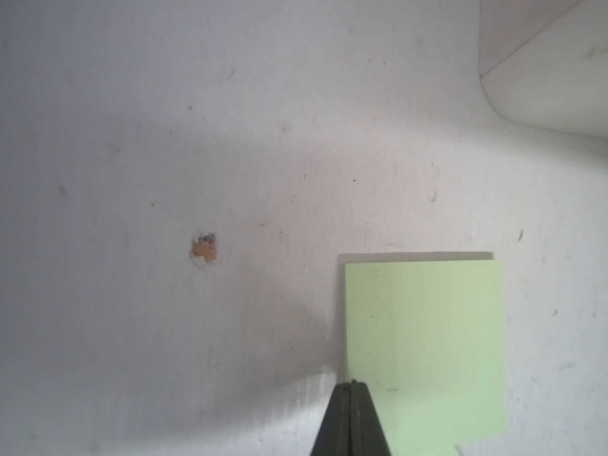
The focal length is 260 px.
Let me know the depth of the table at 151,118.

98 mm

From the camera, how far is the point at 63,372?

98 mm

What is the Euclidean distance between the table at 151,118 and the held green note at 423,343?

135 mm

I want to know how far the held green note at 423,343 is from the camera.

106 mm

